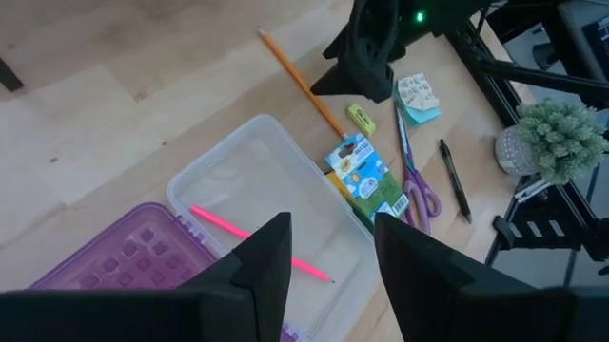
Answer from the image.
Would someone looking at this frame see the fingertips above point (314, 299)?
yes

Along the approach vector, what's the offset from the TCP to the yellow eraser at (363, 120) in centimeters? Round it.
32

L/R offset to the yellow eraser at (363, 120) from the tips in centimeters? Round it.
6 right

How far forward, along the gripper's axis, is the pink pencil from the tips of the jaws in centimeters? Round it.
16

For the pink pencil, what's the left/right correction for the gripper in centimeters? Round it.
11 left

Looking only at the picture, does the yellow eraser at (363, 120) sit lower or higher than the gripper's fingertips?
higher

